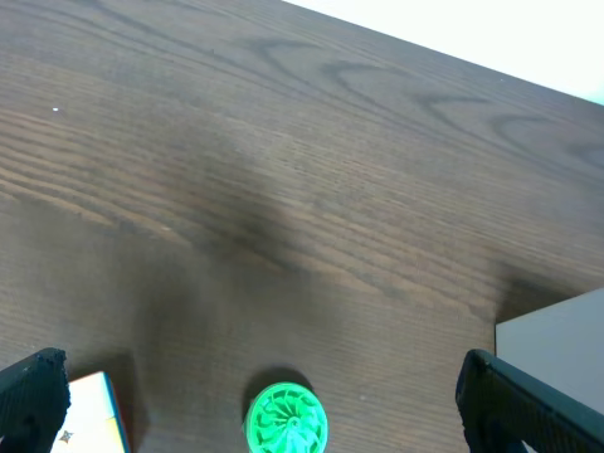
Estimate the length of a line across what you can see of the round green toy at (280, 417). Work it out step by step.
True size ≈ 5.0 cm
Edges: (247, 417), (325, 417)
Apparent size = 325 − 247 = 78 px
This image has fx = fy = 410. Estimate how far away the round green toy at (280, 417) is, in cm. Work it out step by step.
Depth = focal length × true size ÷ apparent size = 410 × 5.0 ÷ 78 = 26.3 cm
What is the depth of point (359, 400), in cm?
29.4
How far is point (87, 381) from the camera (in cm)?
21.7
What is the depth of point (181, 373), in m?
0.278
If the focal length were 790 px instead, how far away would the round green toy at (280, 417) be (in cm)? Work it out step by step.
Depth = focal length × true size ÷ apparent size = 790 × 5.0 ÷ 78 = 50.6 cm
